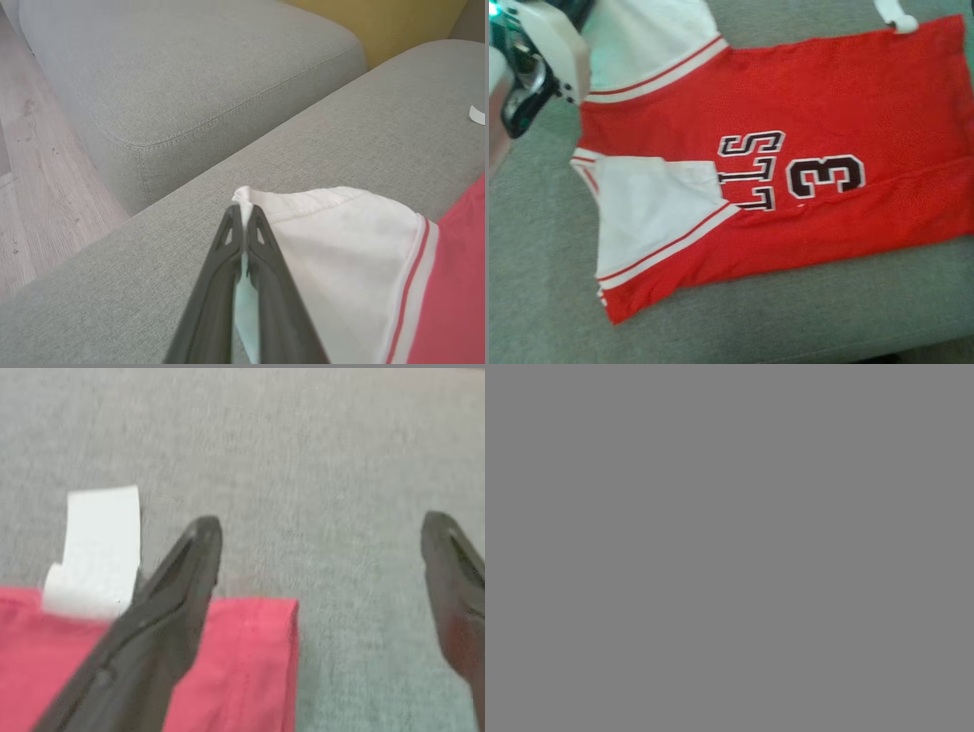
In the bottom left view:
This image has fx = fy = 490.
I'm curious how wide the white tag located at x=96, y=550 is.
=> Approximately 2.8 centimetres.
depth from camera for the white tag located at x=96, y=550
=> Approximately 17.4 centimetres.
